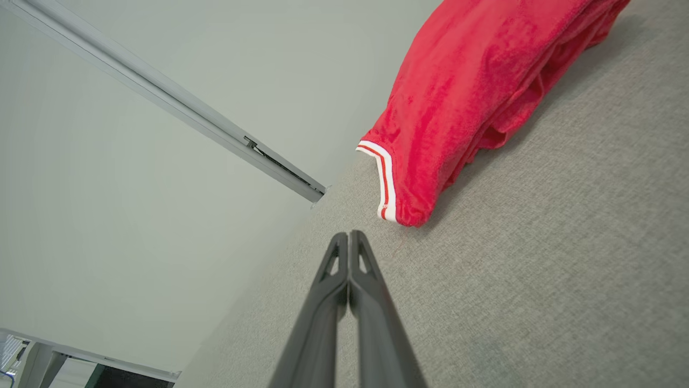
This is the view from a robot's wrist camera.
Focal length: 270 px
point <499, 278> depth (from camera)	16.2 centimetres
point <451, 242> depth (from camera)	20.6 centimetres
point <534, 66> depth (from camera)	17.2 centimetres
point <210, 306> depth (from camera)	96.1 centimetres
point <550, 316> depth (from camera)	13.2 centimetres
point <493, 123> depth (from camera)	19.3 centimetres
